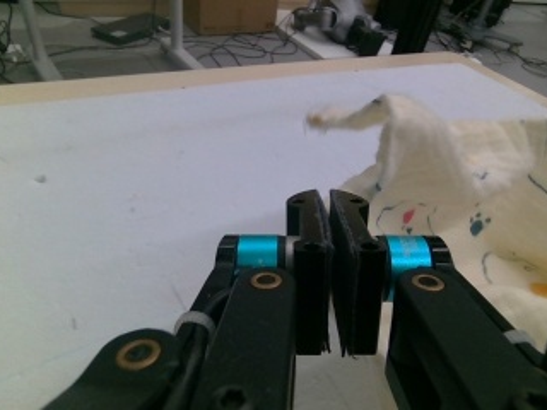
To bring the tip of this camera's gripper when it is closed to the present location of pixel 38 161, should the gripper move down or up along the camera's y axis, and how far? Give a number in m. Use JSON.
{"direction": "up", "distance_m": 0.034}

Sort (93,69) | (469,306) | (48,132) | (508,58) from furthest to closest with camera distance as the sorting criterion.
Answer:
1. (508,58)
2. (93,69)
3. (48,132)
4. (469,306)

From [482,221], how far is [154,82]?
0.918 feet

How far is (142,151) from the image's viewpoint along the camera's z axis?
0.254 metres

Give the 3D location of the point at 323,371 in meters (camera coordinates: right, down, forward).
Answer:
(0.022, 0.072, 0.158)

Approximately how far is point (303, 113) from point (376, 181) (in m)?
0.176

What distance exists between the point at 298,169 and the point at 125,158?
0.379 feet

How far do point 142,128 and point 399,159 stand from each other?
0.191 metres

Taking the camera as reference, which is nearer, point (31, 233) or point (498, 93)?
point (31, 233)

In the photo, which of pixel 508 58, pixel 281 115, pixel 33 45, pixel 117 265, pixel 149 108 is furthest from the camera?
pixel 508 58

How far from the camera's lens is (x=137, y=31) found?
195.4 centimetres

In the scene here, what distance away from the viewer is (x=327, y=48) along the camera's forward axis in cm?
221.5

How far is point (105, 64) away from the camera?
174.5 cm

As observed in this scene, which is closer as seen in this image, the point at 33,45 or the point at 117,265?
the point at 117,265

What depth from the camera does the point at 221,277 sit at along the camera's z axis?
8.1 centimetres

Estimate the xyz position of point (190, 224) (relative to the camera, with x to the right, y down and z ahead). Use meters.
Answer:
(-0.046, 0.011, 0.210)

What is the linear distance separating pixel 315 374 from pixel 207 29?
7.642 ft

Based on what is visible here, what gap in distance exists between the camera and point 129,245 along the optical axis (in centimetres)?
19.5

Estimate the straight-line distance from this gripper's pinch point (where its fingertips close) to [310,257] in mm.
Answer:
33

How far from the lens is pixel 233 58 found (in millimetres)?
1999

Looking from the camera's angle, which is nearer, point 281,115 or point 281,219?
point 281,219

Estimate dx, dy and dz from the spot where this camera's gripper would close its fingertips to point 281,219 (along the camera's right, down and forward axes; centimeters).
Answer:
(-0.9, 0.1, 11.1)

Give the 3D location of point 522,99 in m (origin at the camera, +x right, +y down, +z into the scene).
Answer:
(0.300, -0.127, 0.433)

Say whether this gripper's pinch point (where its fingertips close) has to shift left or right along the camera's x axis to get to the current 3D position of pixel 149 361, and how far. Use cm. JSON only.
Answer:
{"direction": "left", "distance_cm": 3.2}

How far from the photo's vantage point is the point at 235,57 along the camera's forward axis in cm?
202.7

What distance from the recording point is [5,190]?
211mm

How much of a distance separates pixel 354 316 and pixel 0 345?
5.76 inches
